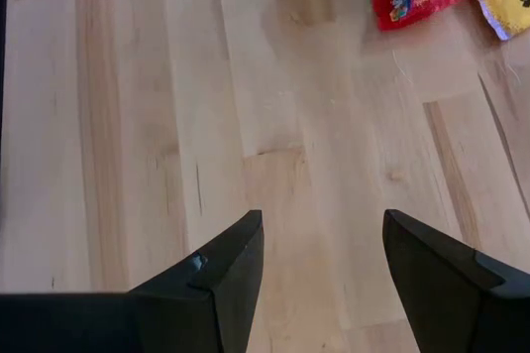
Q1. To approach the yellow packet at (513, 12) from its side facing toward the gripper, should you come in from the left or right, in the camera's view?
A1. Left.

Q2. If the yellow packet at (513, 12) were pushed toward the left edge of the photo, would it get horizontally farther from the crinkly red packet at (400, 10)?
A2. No.

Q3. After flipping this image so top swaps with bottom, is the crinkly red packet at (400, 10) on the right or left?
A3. Right.

